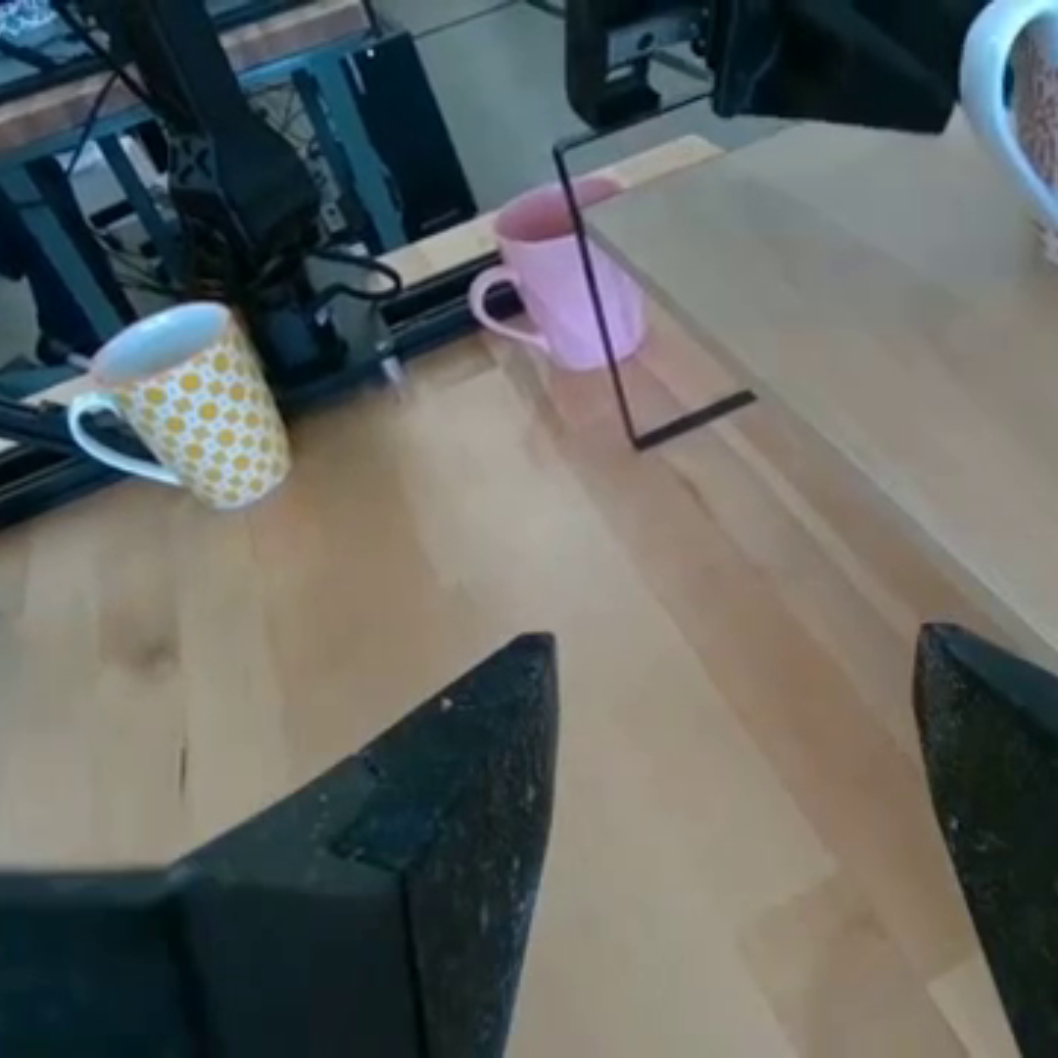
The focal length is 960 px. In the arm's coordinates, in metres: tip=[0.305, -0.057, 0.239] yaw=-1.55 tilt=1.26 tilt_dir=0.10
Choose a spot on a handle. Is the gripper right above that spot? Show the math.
Handle: pixel (985, 98)
Spot straight below the gripper: below the image
Error right in the image ≈ 0.096 m
Error up in the image ≈ 0.248 m
Image right, in the arm's axes = (cos(yaw), sin(yaw)) = (cos(-1.55), sin(-1.55)) = (0.021, -1.000)
Image up, in the arm's axes = (-sin(yaw), cos(yaw)) = (1.000, 0.021)
Move = error right × image right + error up × image up = 0.096 × (0.021, -1.000) + 0.248 × (1.000, 0.021) = (0.250, -0.091) m
Target = tip + move = (0.305, -0.057) + (0.250, -0.091) = (0.555, -0.148) m
Distance to move = √(0.250² + (-0.091)²) = 0.266 m
Lined up (within 0.02 m)? 0.266 ≥ 0.02, so no
